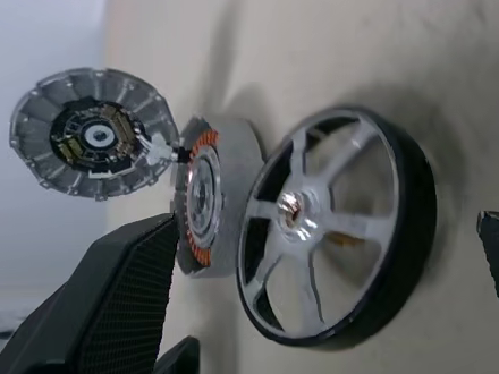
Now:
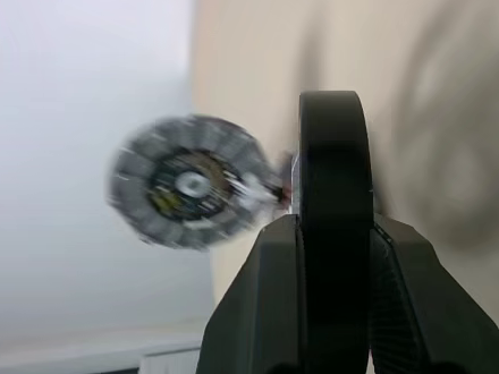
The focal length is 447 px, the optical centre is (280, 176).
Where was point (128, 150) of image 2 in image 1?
[35, 92]
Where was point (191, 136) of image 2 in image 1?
[100, 86]
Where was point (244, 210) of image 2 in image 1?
[147, 166]
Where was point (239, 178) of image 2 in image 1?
[145, 134]
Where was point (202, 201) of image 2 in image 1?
[105, 152]
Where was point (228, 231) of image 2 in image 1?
[131, 186]
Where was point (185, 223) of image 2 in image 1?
[86, 172]
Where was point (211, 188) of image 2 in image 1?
[116, 141]
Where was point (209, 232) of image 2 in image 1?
[110, 184]
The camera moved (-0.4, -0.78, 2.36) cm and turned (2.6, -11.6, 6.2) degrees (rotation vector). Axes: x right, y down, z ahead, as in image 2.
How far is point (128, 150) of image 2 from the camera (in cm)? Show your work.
Same point in image 1: (35, 92)
Lens distortion: small
Corrected for the turn = (35, 92) rotated by (-2.6, 11.6, -6.2) degrees = (137, 139)
Parallax in y = 139 - 150 = -11 px
Pixels from centre = 139 - 176 = -37 px
Depth = (focal length * move down - pixels from centre * move ahead) / parallax = (447 * (-0.78) - (-37) * 2.36) / (-11) = (-348.66 - (-87.32)) / (-11) = -261.34 / (-11) = 23.8 cm
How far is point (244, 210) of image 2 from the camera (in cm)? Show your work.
Same point in image 1: (147, 166)
Lens distortion: small
Corrected for the turn = (147, 166) rotated by (-2.6, 11.6, -6.2) degrees = (242, 195)
Parallax in y = 195 - 210 = -15 px
Pixels from centre = 195 - 176 = 19 px
Depth = (focal length * move down - pixels from centre * move ahead) / parallax = (447 * (-0.78) - 19 * 2.36) / (-15) = (-348.66 - 44.84) / (-15) = -393.5 / (-15) = 26.2 cm
